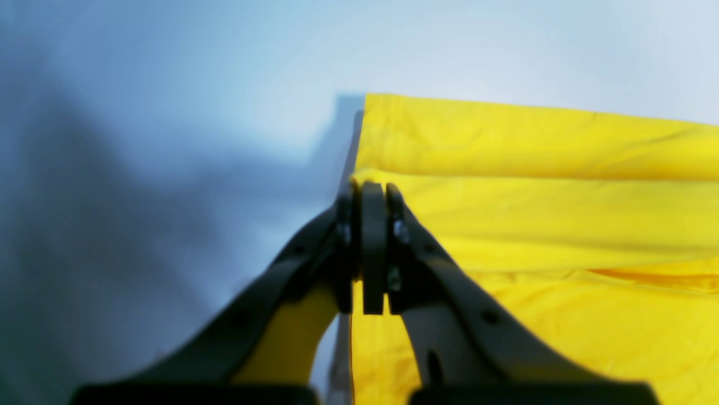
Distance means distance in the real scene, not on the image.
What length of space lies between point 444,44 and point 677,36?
0.142 m

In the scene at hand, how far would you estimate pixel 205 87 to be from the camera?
0.747 feet

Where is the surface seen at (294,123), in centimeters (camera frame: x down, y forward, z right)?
(-6.0, 22.2, -5.2)

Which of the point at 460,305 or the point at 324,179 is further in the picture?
the point at 324,179

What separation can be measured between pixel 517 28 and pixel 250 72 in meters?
0.187

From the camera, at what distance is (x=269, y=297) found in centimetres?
6.7

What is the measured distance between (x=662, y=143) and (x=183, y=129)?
0.323 meters

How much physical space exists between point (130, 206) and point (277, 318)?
0.234 metres

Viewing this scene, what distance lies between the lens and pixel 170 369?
0.050 metres

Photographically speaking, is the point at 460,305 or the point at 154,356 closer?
the point at 460,305

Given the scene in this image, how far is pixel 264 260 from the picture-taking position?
0.727 feet

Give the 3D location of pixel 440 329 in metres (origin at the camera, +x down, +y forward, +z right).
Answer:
(0.029, 0.071, 0.018)

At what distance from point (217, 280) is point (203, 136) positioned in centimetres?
10.9

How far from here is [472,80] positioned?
20.1 cm

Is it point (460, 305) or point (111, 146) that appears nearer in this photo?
point (460, 305)

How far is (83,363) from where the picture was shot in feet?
0.770

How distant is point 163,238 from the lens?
0.758 ft

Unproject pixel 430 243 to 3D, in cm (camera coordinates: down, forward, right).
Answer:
(1.1, 8.7, 1.8)

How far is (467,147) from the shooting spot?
0.182 metres

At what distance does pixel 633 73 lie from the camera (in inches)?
7.37

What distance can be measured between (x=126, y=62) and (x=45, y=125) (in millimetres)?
86
